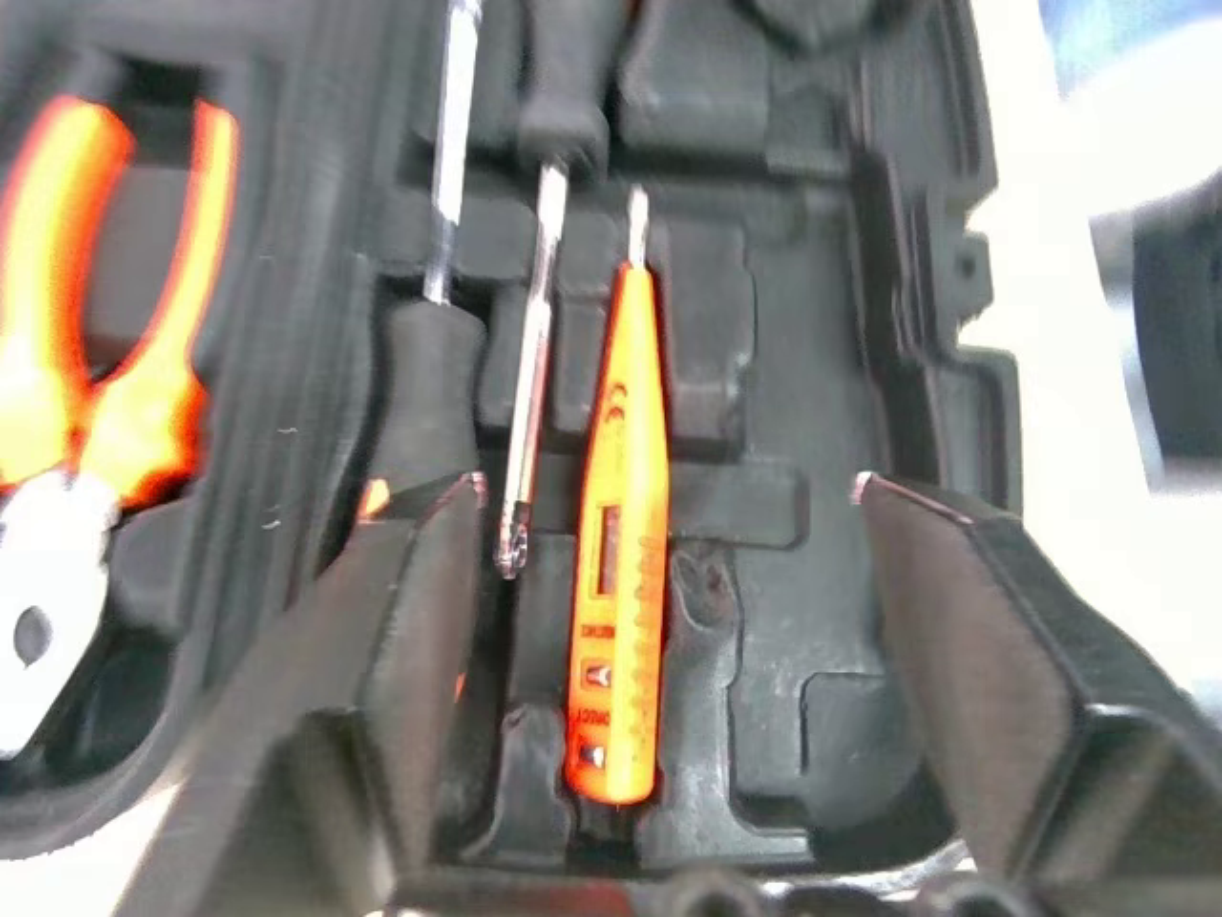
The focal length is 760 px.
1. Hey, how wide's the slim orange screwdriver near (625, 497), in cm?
1.7cm
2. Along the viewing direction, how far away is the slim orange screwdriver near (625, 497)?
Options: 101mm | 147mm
147mm
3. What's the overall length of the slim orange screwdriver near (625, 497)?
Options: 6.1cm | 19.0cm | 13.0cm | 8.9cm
13.0cm
